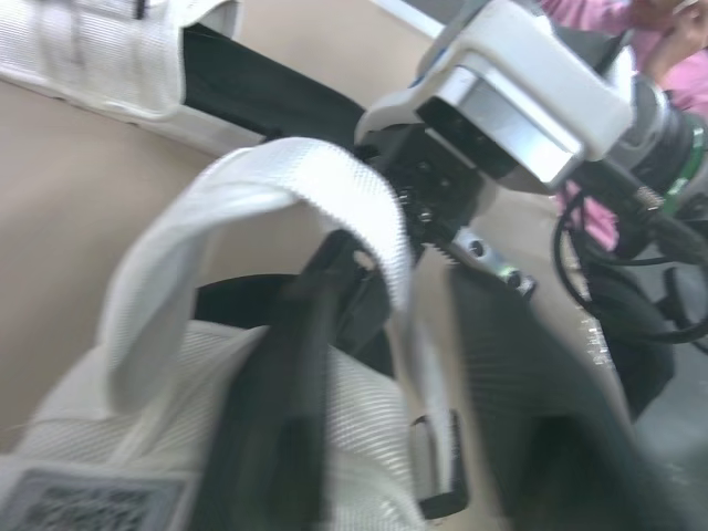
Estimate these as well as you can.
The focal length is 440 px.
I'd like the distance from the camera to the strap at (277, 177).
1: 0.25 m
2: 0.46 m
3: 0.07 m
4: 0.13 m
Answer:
3
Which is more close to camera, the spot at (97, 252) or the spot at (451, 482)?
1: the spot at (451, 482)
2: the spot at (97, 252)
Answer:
1
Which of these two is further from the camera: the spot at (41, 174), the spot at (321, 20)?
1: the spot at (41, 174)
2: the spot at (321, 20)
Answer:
2
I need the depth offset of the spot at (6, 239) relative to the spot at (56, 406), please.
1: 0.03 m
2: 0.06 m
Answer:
2
